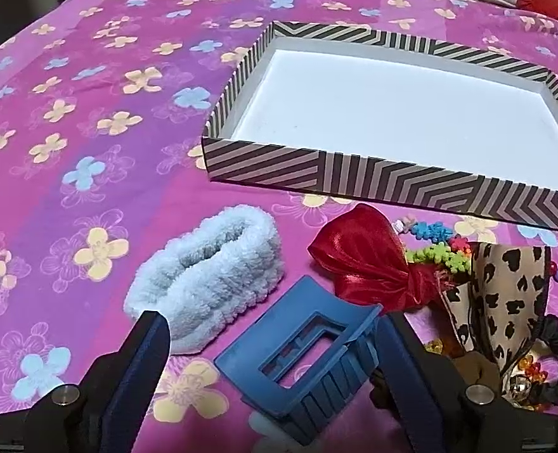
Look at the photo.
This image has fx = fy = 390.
- What distance separates pixel (x=449, y=7) from the camera (cm)?
- From where the picture was taken, pixel (x=449, y=7) is about 54.2 cm away.
- camera to pixel (x=394, y=308) distance pls
[cm]
- The camera sees pixel (x=394, y=308) at a depth of 18.7 cm.
- Checking: how far is pixel (x=84, y=322) from my camera right now (cm)?
- Relative to the camera, pixel (x=84, y=322) sits at a depth of 20.1 cm.
- camera to pixel (x=342, y=120) distance pls
[cm]
- The distance between the lens and pixel (x=342, y=120) is 31.6 cm.
- What's the distance to pixel (x=105, y=167) from the camera position (cm)?
- Pixel (x=105, y=167) sits 28.7 cm from the camera.
- camera to pixel (x=240, y=351) distance pls
[cm]
- The camera is separated from pixel (x=240, y=351) by 16.2 cm.
